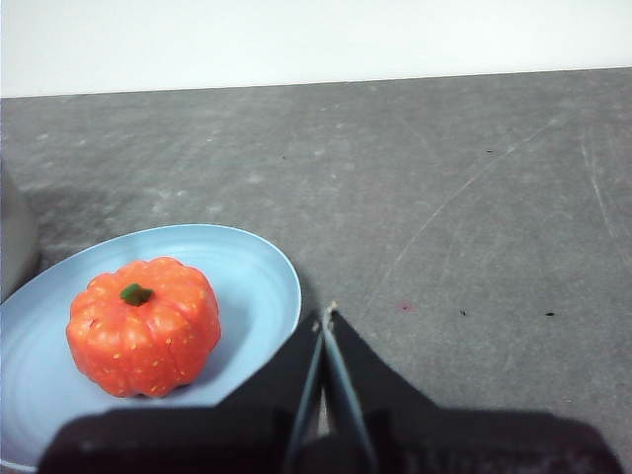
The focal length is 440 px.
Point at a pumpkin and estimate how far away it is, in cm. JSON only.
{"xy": [144, 325], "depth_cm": 22.7}
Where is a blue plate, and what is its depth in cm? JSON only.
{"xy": [261, 286], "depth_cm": 31.9}
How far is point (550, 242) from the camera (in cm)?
34.1
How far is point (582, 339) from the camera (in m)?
0.264
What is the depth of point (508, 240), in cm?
34.6
